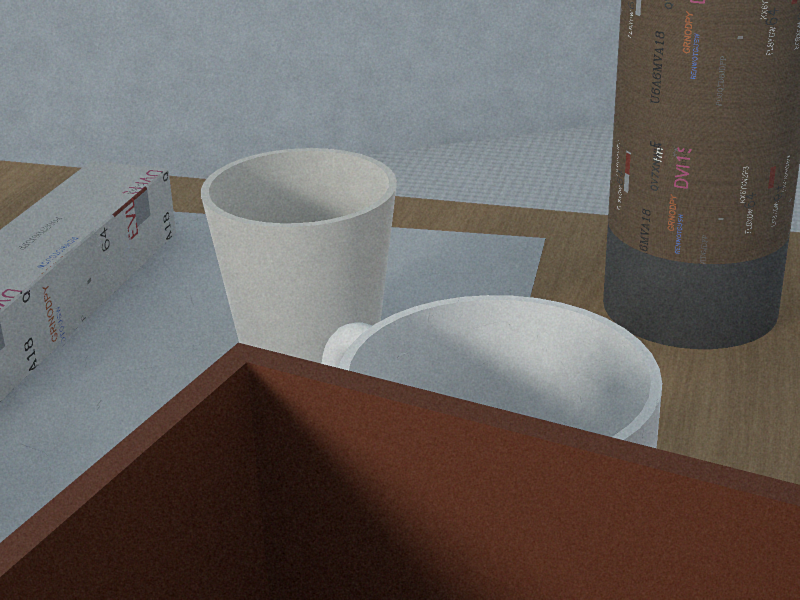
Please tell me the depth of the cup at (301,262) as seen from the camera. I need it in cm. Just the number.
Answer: 45.5
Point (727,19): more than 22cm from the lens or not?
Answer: Yes
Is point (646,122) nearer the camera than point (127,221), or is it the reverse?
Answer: point (646,122)
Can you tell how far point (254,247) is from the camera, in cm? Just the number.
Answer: 45.5
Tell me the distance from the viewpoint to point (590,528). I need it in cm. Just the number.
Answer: 27.0
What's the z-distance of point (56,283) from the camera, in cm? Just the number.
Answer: 53.2
